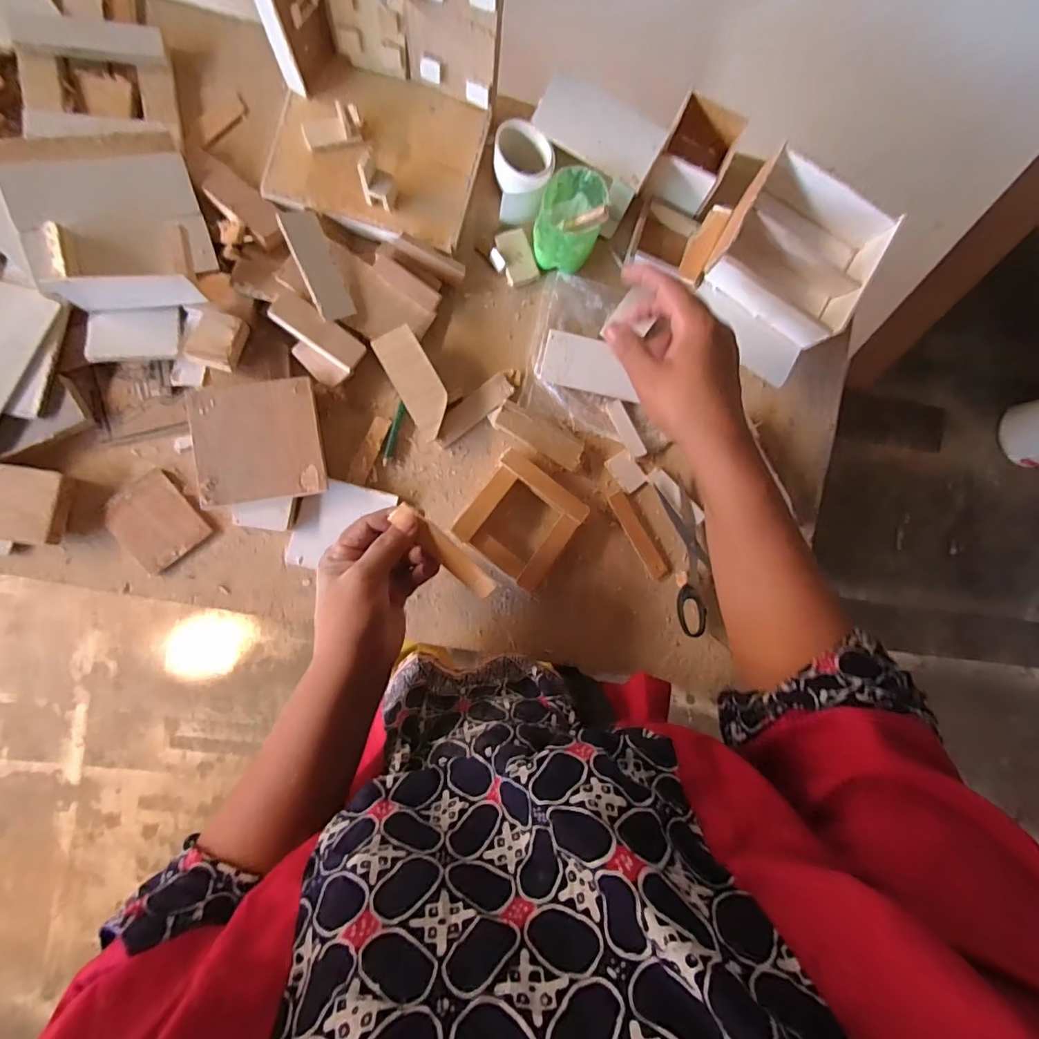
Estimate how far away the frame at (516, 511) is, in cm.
46.7
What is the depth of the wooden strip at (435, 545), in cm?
38.5
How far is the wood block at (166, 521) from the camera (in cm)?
43.2
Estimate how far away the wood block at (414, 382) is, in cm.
45.6
